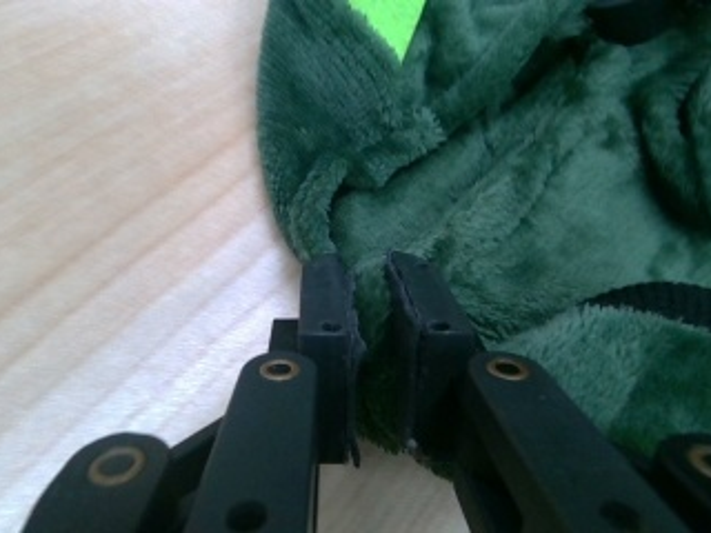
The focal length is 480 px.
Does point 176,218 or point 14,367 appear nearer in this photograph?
point 14,367

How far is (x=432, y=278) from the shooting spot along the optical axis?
0.091 meters

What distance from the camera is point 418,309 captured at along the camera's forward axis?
3.19 inches

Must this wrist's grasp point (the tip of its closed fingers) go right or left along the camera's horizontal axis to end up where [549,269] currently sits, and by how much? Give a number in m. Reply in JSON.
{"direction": "right", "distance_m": 0.046}

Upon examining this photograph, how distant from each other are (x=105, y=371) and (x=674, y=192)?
0.155m

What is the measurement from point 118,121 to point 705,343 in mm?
143

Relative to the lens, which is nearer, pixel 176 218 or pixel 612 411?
pixel 612 411

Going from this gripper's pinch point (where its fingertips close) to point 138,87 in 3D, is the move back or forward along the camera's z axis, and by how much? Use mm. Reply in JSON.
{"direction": "forward", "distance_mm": 19}

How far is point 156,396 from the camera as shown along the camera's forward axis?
0.350 feet

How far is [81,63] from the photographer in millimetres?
132

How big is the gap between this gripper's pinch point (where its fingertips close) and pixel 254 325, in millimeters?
26

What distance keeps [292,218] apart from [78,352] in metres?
0.058

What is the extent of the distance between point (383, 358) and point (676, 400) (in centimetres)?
5.3

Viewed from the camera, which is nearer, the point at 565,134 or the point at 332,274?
the point at 332,274

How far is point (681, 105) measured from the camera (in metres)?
0.146

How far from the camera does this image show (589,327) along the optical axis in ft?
0.307

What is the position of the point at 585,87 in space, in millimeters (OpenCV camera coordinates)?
(64, -50, 139)

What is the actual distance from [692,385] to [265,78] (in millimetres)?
114

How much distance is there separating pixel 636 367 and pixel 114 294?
0.112 metres

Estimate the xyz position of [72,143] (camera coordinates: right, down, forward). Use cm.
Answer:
(-7.6, -3.3, 12.3)

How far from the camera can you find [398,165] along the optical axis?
0.375 feet

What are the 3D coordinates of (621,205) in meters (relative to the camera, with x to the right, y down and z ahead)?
(0.071, -0.016, 0.135)

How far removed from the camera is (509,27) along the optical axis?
0.389 feet

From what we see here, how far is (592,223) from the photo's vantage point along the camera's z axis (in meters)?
0.128

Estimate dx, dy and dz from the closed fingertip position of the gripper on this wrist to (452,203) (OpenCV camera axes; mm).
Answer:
(23, -23, 6)
